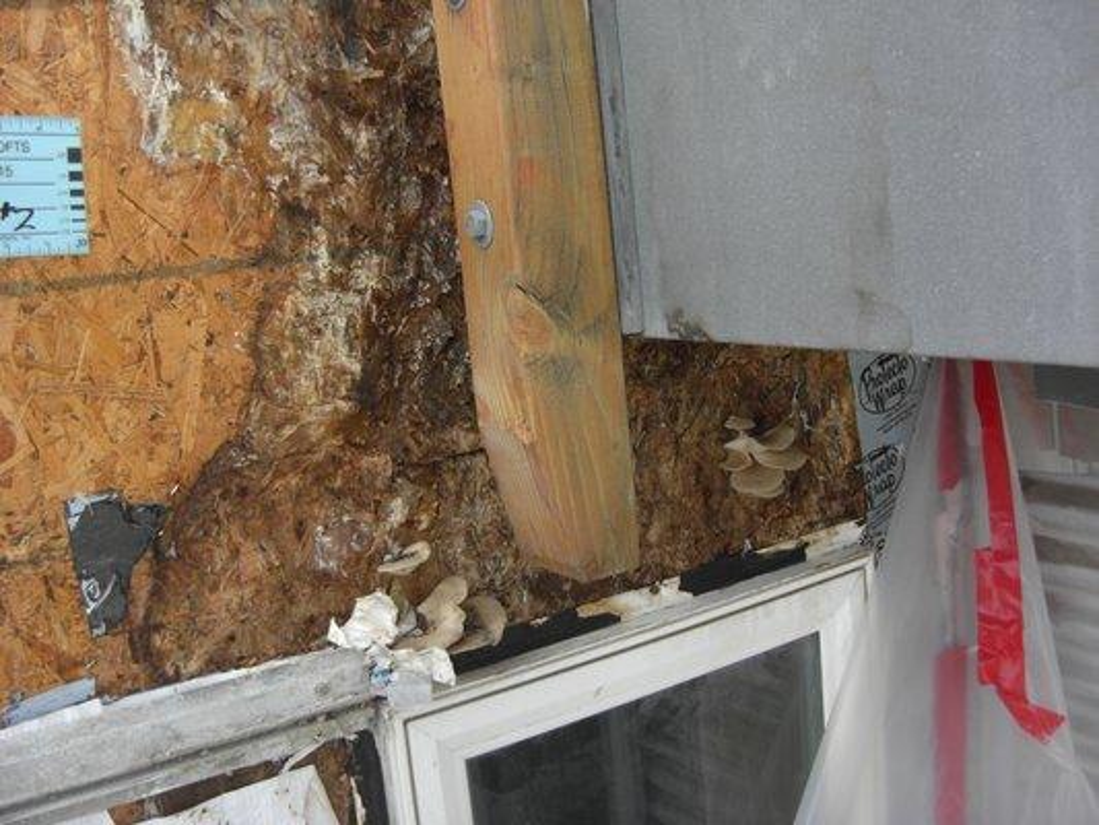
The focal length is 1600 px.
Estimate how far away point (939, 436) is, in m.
1.114
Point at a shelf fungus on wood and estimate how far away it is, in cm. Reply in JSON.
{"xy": [761, 458], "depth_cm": 107.0}
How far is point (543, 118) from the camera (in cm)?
80.1
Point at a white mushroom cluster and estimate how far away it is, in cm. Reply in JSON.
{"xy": [444, 609], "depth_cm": 94.6}
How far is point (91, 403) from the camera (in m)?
0.859
